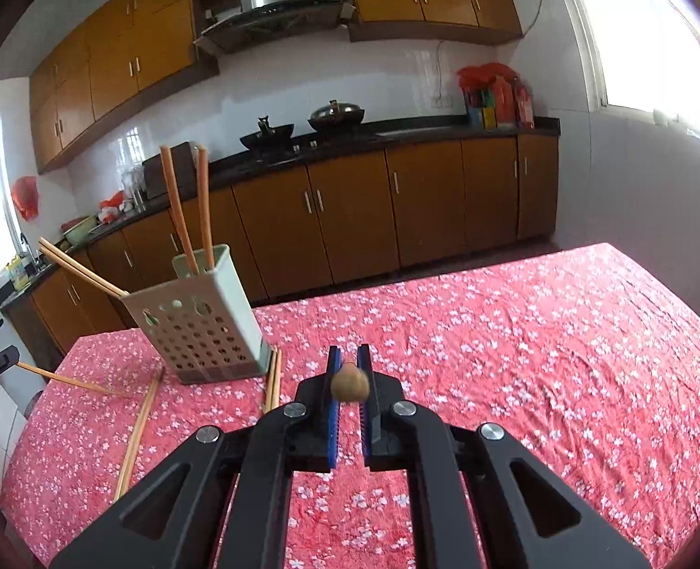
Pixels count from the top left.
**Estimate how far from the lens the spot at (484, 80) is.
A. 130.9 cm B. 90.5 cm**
A

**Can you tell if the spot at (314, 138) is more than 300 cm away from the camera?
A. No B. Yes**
A

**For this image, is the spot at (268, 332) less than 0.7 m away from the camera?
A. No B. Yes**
B

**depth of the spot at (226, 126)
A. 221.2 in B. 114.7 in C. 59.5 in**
C

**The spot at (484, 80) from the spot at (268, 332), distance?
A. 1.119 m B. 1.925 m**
B

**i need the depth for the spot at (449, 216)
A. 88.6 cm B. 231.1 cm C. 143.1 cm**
C

